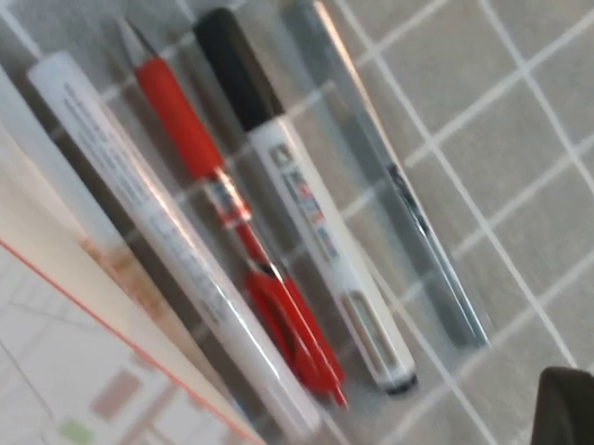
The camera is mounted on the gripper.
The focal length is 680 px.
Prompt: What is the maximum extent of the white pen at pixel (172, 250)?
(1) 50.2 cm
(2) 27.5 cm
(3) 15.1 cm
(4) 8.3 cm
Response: 3

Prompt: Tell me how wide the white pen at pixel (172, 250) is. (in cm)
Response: 1.4 cm.

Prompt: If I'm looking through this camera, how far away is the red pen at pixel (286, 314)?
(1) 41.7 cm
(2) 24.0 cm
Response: 2

